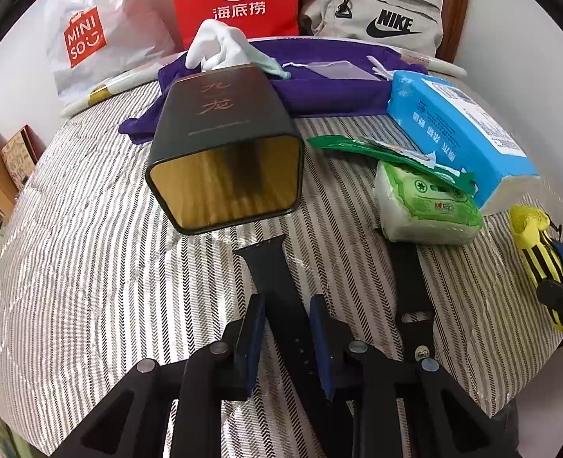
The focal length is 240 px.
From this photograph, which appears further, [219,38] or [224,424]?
[219,38]

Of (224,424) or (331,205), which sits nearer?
(224,424)

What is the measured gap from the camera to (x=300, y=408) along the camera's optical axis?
9.5 cm

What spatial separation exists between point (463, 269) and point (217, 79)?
0.223 meters

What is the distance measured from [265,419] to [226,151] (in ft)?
0.431

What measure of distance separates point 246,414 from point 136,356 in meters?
0.071

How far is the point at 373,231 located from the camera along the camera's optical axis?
15.0cm

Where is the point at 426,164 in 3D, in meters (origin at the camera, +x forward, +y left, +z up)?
(0.138, -0.099, 0.045)

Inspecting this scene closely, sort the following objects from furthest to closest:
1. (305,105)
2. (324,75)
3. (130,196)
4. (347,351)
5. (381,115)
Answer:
(324,75) > (381,115) > (305,105) > (130,196) > (347,351)

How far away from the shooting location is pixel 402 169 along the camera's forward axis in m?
0.141

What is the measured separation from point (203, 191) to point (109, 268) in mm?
93

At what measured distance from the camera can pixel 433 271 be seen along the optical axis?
13.3 cm

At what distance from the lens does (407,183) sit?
13.5 cm

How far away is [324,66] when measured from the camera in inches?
11.35

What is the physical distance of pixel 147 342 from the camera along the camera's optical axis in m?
0.112

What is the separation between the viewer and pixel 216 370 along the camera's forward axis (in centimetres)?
6.6

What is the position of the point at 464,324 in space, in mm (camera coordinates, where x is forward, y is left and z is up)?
(112, -118, -60)

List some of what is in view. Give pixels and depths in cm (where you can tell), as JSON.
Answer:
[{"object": "striped bed", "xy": [74, 263]}, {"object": "wipes pack", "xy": [426, 212], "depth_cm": 12.6}]
